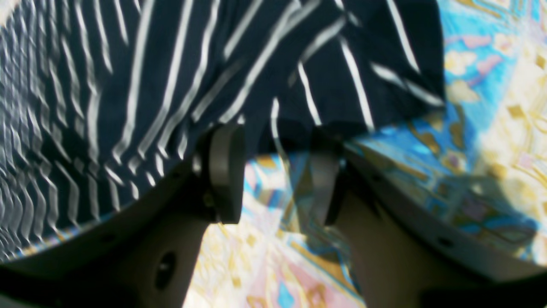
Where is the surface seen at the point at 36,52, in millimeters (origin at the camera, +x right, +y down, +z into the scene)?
(-271, -116, 263)

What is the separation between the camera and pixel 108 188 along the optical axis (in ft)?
0.711

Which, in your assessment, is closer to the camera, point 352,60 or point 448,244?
point 448,244

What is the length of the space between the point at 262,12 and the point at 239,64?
42mm

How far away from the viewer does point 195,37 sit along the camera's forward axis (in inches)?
7.64

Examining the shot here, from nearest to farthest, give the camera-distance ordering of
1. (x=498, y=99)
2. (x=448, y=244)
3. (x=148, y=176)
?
(x=448, y=244) → (x=498, y=99) → (x=148, y=176)

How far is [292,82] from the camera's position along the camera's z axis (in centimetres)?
15.9

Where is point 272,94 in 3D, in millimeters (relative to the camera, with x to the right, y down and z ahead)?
(-1, -43, 167)

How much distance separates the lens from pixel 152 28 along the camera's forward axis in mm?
210

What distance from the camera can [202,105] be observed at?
0.187 metres

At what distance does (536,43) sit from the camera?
12.3 cm

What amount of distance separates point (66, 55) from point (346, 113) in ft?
0.967

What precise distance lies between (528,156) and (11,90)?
0.480m

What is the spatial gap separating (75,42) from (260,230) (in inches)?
10.74

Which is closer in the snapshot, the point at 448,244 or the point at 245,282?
the point at 448,244

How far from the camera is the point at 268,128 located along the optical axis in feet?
0.545

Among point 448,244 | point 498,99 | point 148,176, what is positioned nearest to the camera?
point 448,244

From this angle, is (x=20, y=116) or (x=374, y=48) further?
(x=20, y=116)

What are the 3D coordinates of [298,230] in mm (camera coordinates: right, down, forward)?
(16, 51, 156)

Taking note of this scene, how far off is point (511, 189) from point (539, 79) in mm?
61

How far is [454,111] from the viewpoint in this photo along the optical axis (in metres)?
0.133

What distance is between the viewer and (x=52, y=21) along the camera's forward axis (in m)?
0.258

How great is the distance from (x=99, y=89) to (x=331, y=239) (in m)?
0.250
